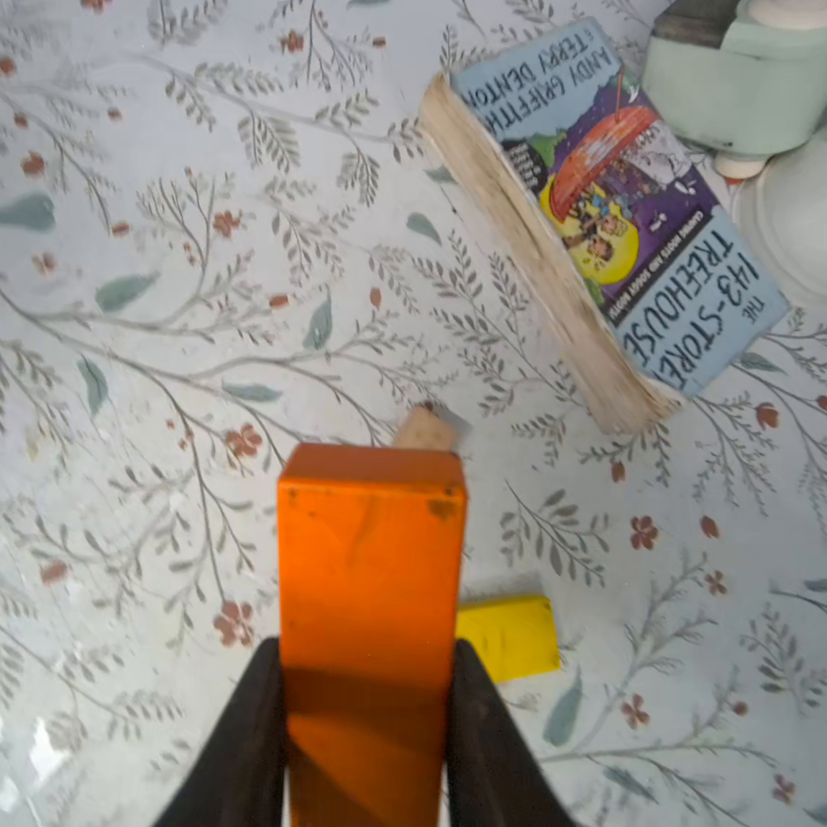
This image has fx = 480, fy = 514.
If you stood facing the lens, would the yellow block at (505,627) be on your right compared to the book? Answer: Yes.
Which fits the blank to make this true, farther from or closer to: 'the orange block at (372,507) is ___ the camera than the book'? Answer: Closer to.
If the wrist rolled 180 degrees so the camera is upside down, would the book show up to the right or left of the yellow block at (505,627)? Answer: Left.
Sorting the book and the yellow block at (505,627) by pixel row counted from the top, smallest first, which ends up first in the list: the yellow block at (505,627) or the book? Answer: The book.
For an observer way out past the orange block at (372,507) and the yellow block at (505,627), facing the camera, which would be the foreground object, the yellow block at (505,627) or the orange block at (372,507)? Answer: The yellow block.
